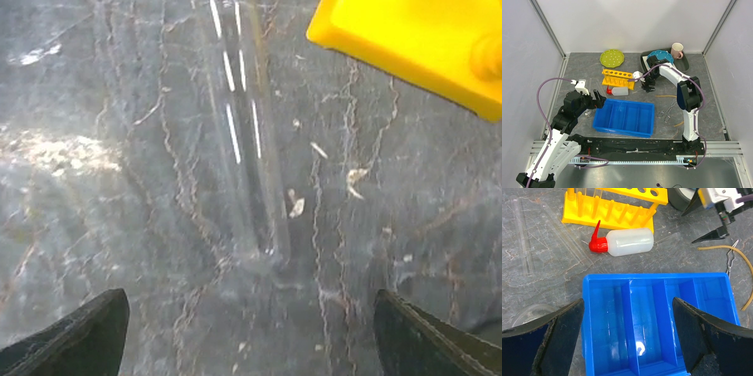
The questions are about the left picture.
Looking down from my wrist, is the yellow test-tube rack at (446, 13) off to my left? Nope
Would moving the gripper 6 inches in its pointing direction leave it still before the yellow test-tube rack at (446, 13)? Nope
